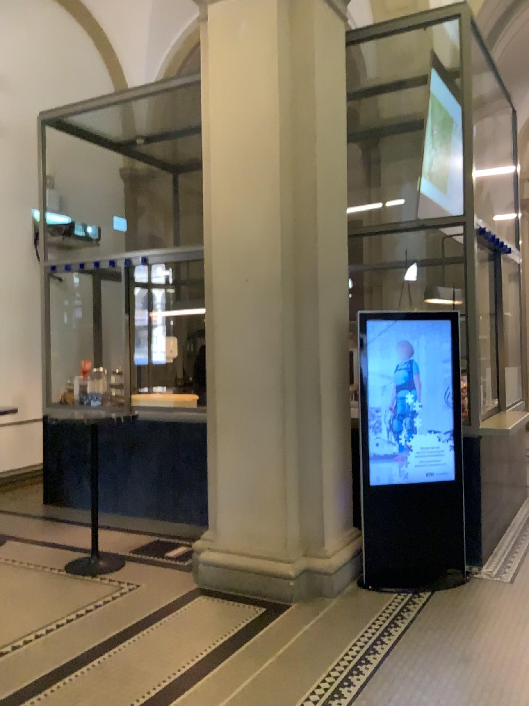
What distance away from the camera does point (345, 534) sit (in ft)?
15.4

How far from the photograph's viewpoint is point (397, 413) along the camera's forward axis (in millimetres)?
4532

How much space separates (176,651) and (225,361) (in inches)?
71.0

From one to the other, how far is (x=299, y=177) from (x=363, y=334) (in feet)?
3.73

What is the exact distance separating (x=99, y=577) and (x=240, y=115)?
10.8ft

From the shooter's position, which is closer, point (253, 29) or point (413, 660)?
point (413, 660)

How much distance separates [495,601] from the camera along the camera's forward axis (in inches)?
161

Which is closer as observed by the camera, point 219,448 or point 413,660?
point 413,660

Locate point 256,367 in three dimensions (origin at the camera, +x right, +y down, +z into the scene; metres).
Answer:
(-0.05, 0.10, 4.33)

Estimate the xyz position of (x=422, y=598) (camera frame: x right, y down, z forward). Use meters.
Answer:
(0.98, 1.53, 4.18)

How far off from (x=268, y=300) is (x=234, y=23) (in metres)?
1.90

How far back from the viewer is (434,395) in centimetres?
460

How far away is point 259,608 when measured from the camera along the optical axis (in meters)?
4.04

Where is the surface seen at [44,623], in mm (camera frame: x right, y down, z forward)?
(-1272, 1558, 3820)

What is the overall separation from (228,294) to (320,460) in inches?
49.9

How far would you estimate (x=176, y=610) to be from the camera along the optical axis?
4002mm

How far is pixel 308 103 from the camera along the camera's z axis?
4321mm

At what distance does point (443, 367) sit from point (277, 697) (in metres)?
2.45

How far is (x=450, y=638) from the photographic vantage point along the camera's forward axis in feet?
11.8

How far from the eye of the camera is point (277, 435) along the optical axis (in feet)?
14.3
